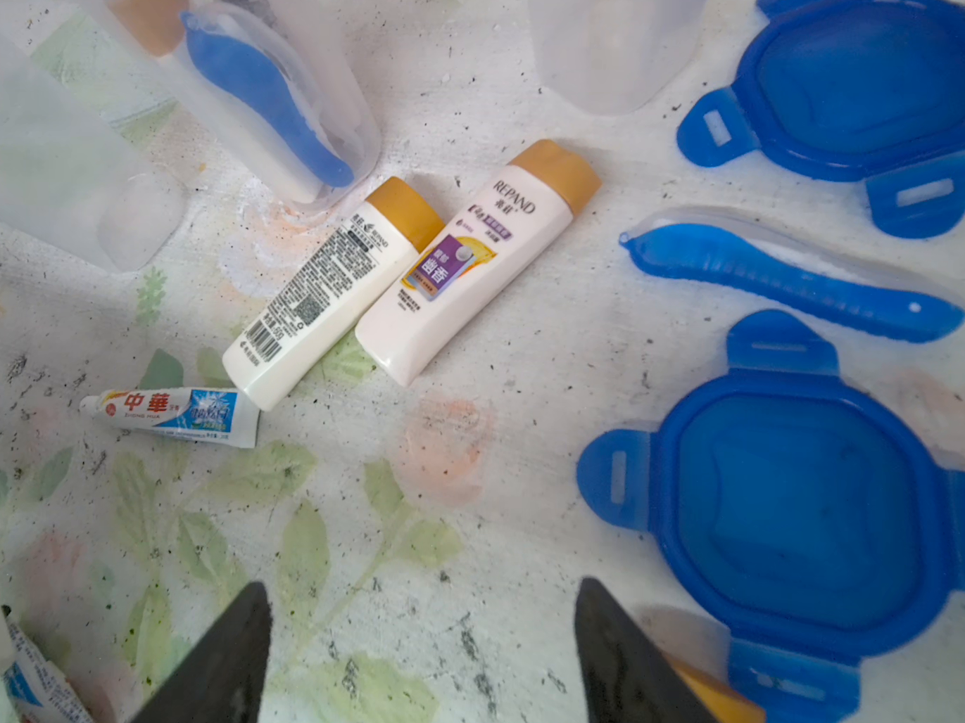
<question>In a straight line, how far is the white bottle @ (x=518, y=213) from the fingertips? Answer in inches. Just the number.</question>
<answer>5.9</answer>
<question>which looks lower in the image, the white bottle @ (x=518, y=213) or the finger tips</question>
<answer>the finger tips</answer>
